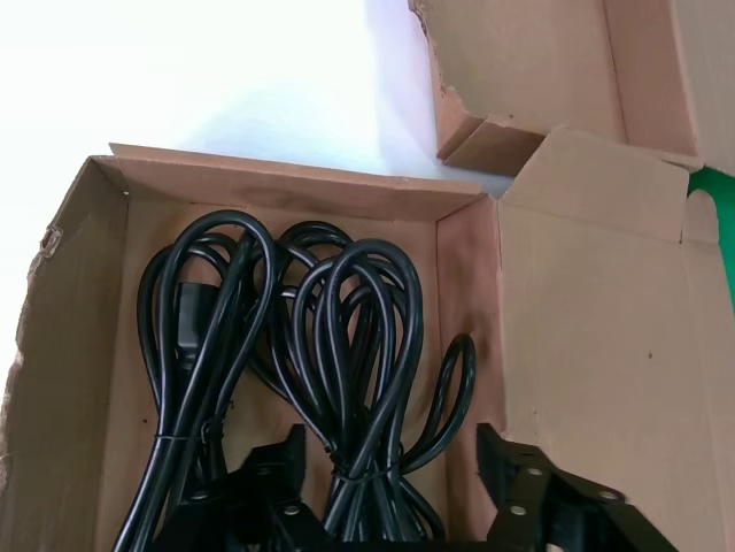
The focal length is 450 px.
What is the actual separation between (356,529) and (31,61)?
0.913ft

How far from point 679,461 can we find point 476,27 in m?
0.318

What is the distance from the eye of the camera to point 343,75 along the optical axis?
287mm

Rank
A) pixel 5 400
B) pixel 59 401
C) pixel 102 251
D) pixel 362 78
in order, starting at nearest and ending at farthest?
pixel 5 400 < pixel 59 401 < pixel 102 251 < pixel 362 78

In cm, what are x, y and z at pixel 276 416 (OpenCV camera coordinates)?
(-4.8, 7.1, 22.9)

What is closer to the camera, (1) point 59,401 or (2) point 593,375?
(1) point 59,401

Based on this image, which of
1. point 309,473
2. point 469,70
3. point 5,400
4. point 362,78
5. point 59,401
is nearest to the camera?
point 5,400

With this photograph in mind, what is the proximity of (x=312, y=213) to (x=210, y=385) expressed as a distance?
10.9cm

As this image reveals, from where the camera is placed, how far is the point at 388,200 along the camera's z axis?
23.9 centimetres

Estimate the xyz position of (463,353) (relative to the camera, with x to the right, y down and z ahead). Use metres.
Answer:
(0.046, 0.037, 0.220)

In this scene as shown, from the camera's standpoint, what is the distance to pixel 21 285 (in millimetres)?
207

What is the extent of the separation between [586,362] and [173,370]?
0.213 m

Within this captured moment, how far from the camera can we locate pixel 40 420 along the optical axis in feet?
0.550

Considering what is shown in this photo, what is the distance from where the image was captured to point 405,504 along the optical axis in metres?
0.205

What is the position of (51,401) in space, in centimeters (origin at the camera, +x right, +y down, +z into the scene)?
(-12.4, 4.8, 17.3)

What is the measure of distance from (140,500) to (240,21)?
0.264 m

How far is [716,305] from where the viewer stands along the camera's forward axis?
0.312 m

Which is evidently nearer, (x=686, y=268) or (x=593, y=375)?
(x=593, y=375)

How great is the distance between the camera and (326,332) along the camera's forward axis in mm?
199

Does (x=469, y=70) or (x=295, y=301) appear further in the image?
(x=469, y=70)

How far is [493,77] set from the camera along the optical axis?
32.1 centimetres

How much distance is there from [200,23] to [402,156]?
14.4 centimetres

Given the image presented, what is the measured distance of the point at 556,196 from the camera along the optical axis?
0.255 m
